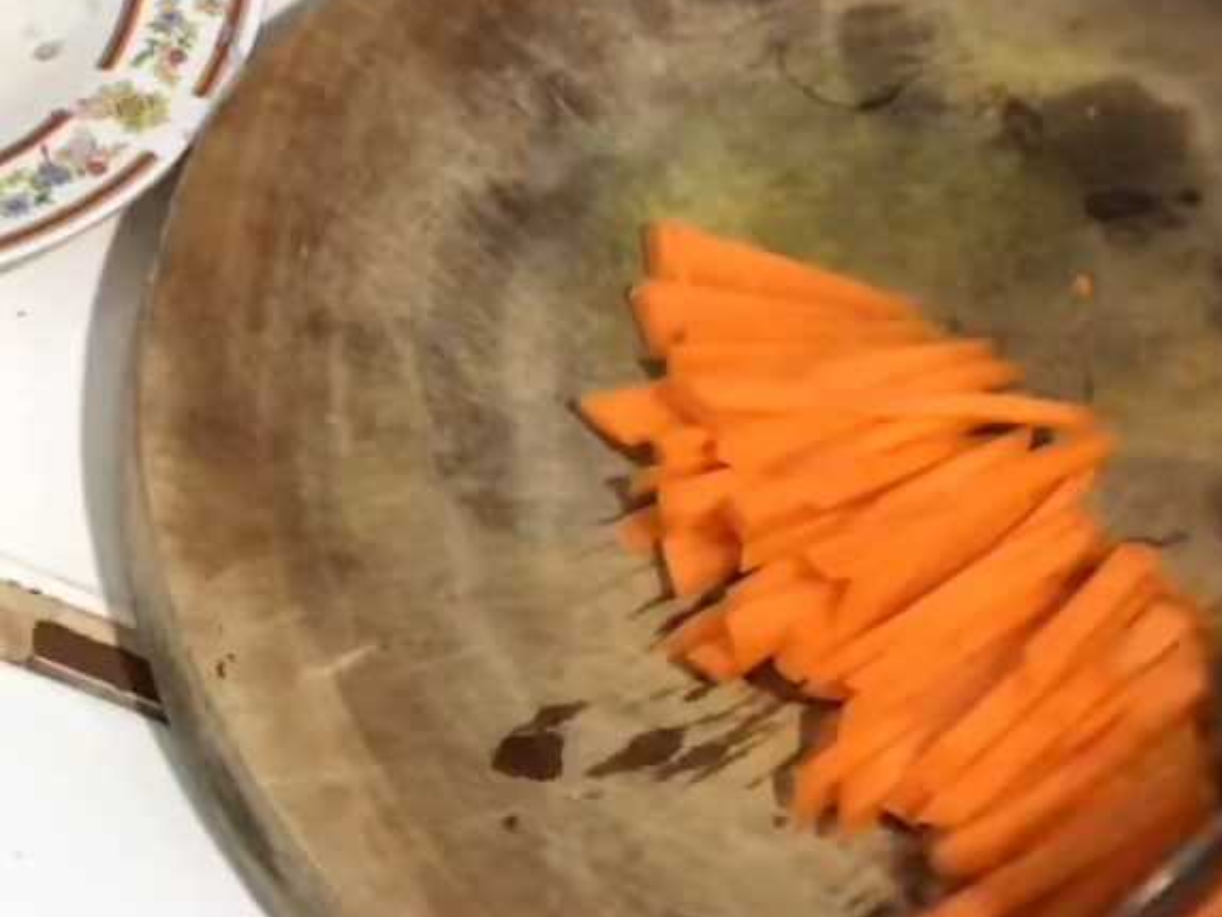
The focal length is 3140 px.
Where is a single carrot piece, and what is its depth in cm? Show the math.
Position in the image: (885, 400)
Edge pixels: (684, 392), (1094, 417)
Size in the image = √((1094 - 684)² + (417 - 392)²) = 411 px
Physical size ≈ 7.5 cm
Depth = focal length · physical size / size in the image = 3140 · 7.5 / 411 = 57.3 cm
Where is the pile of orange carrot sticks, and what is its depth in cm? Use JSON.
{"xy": [926, 608], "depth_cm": 56.1}
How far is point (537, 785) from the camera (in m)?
0.535
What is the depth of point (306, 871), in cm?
51.1
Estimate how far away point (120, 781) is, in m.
0.551
